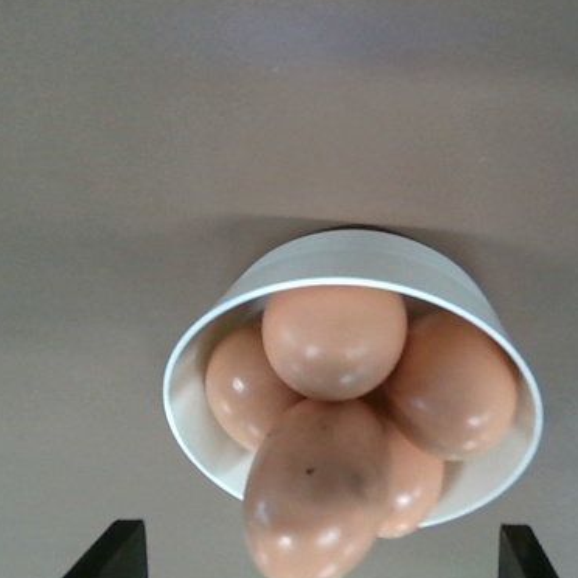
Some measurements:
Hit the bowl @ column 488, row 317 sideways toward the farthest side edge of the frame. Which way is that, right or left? left
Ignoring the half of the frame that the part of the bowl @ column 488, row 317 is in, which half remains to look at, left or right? left
